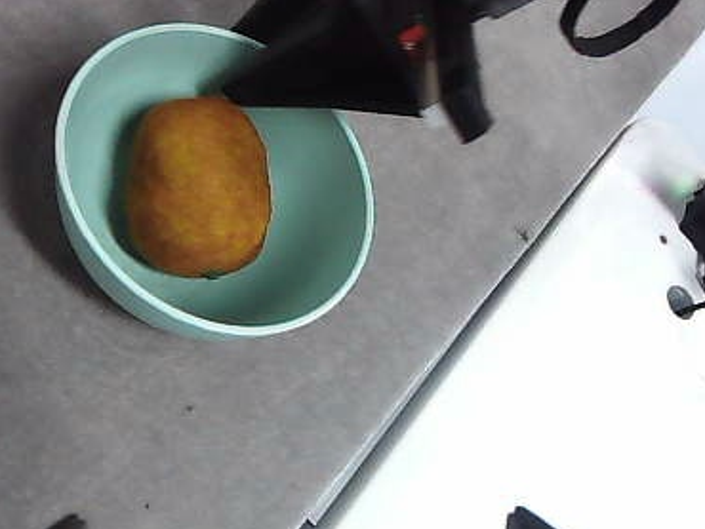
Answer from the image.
How far is the brown fruit at (199, 189) from me, looking through this camera? Use a full sentence. The image puts the brown fruit at (199, 189) at a depth of 30.8 cm.
What's the distance between the brown fruit at (199, 189) and the teal bowl at (315, 215)? Use a full sentence. In the real scene, the brown fruit at (199, 189) and the teal bowl at (315, 215) are separated by 6.1 cm, point to point.
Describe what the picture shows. A rounded orange-brown fruit-like object sits in a teal bowl on a grey surface, with black robot parts reaching in from the top and a white area at the lower right.
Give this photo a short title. Orange-brown fruit in a teal bowl
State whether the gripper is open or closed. It's hard to tell from this view whether the gripper is open or closed.
depth of the teal bowl at (315, 215)
Use a full sentence. In camera coordinates, the teal bowl at (315, 215) has a depth of 35.4 cm.
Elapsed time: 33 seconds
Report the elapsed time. The elapsed time is 33 seconds.
